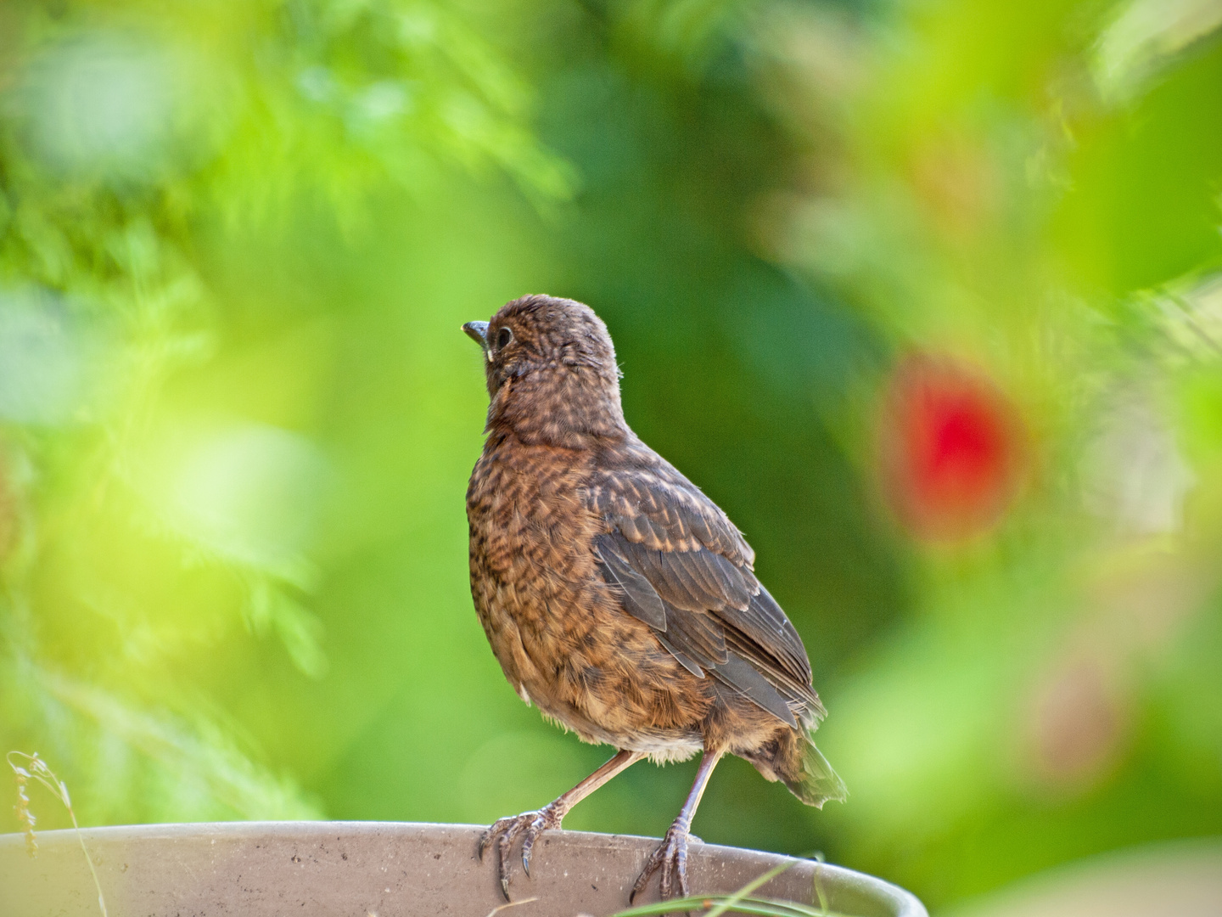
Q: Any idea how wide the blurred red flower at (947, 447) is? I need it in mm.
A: Best guess: 49 millimetres.
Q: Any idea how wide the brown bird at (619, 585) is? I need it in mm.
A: Best guess: 73 millimetres.
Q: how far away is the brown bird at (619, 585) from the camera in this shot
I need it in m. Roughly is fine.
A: The brown bird at (619, 585) sits about 0.48 metres away.
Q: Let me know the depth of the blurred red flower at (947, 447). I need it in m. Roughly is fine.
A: That's 0.50 metres.
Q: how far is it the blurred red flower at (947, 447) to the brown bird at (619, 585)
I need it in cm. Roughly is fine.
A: Looks like 10 centimetres.
